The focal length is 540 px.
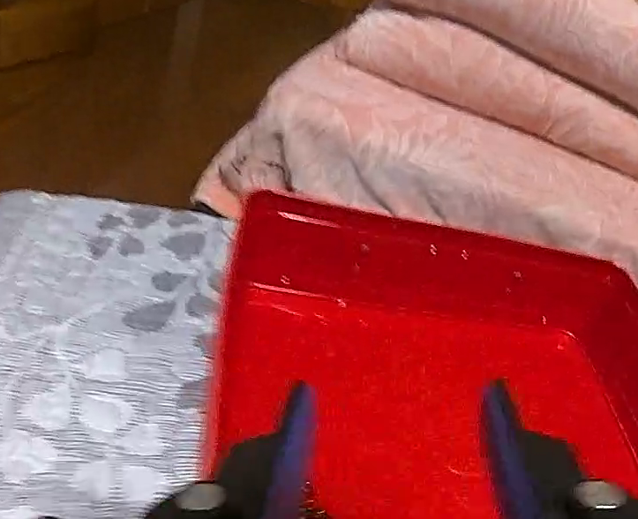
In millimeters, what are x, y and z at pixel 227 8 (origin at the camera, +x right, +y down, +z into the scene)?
(-556, -1406, 2816)

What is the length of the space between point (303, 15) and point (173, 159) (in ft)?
6.756

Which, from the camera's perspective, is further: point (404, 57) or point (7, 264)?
point (404, 57)

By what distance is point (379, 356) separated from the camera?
11.95 inches

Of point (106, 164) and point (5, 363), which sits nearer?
point (5, 363)

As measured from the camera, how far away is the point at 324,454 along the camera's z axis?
0.796 ft

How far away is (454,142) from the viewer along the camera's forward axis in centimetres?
76.3

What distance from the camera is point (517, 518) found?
0.249 ft

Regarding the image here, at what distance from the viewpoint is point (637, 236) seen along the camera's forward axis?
2.351ft

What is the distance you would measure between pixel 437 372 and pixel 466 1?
0.689 meters

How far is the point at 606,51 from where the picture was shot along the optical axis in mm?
745

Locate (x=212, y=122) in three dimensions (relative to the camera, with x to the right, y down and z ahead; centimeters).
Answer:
(-33.6, -41.7, 161.5)

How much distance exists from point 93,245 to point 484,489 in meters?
0.260

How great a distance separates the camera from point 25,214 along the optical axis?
320 mm

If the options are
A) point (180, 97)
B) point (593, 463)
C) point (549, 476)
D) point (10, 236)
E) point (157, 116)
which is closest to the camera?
point (549, 476)

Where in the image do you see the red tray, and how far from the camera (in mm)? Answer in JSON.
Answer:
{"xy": [443, 324], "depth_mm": 336}

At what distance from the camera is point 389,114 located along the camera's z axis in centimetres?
77.4

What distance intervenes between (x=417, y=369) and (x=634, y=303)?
0.146m
